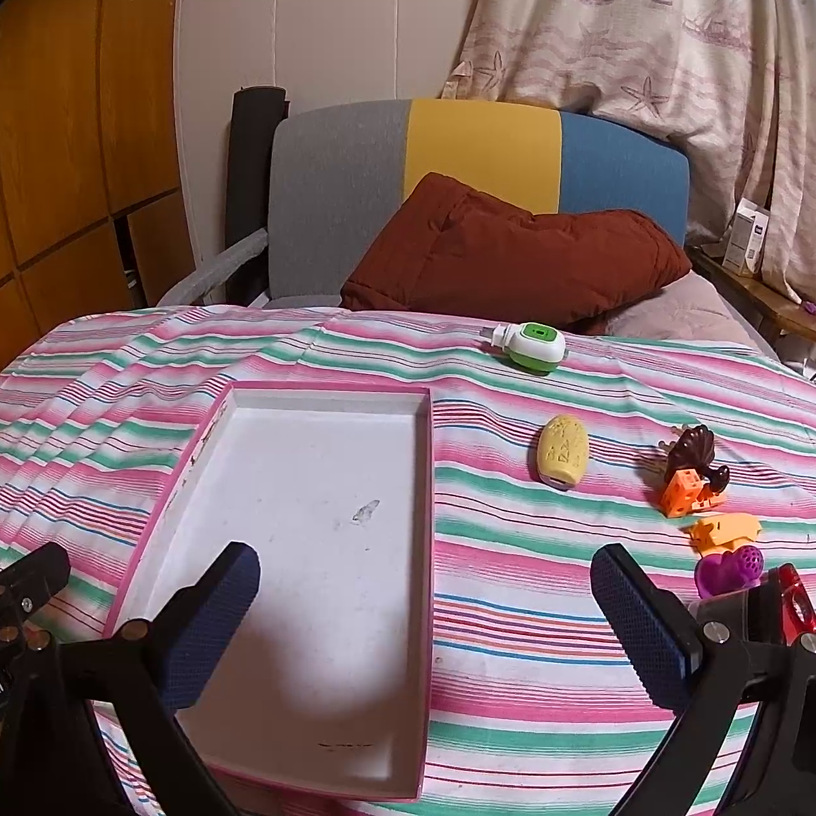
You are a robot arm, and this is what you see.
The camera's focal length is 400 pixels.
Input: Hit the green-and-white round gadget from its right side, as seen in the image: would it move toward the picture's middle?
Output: Yes
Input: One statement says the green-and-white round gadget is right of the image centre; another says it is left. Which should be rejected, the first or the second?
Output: The second
